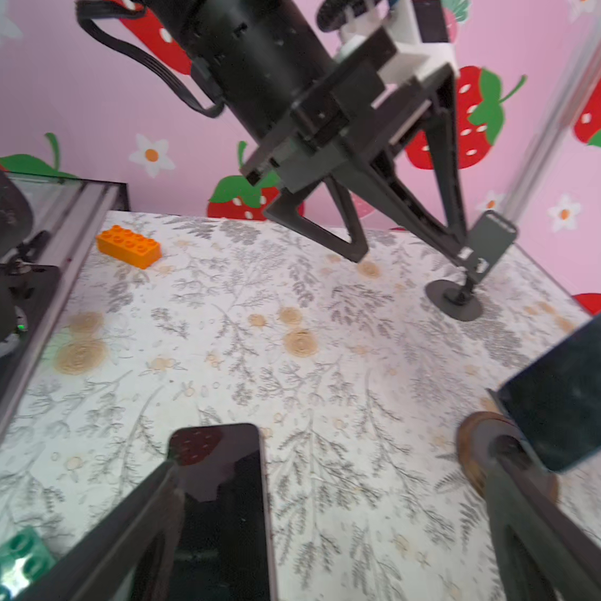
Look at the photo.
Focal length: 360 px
Query: The dark phone at [221, 571] is on the left or the right of the end effector?
Result: left
Query: how much further forward from the fingertips to the dark phone at [221, 571]
Measure in metres. Just the number.
Result: 0.063
